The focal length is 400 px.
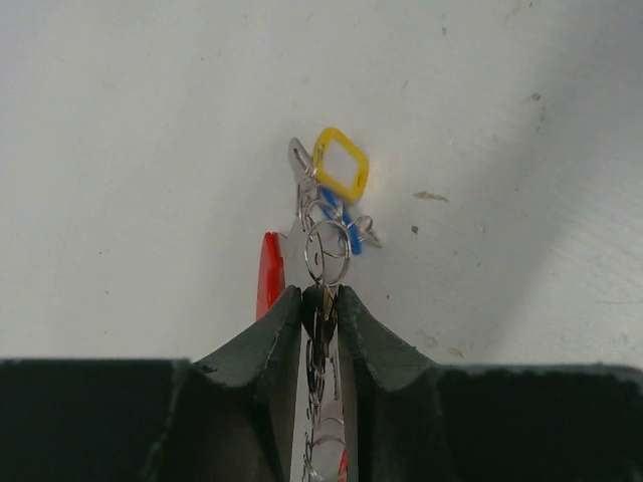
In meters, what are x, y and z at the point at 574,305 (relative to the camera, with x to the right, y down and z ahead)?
(0.104, 0.025, 0.161)

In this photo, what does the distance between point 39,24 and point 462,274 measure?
0.311 m

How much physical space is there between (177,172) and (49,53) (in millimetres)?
133

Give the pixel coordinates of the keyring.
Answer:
(268,274)

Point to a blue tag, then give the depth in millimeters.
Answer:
(354, 242), 193 millimeters

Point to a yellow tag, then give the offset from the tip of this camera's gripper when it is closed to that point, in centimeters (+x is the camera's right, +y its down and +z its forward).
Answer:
(342,167), offset (1.0, -5.6, 4.3)

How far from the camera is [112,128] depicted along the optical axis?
0.248 meters

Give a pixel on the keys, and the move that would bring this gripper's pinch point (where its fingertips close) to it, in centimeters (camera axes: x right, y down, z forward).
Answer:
(302, 166), offset (-1.0, -5.8, 5.1)

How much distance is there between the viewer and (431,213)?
0.179 metres

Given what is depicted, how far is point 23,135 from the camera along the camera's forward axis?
0.927ft

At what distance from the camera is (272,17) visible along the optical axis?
197mm

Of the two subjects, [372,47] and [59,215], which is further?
[59,215]

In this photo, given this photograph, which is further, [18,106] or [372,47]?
[18,106]

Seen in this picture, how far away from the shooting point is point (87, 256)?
273mm

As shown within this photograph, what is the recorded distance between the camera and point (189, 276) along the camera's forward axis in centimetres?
23.9

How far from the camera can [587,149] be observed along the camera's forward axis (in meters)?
0.153

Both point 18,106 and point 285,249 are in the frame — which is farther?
point 18,106

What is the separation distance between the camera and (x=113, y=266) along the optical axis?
10.40 inches

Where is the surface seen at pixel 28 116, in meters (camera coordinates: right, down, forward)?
(-0.210, -0.091, 0.278)

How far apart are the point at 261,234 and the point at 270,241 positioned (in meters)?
0.018

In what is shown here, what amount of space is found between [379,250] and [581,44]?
0.376ft
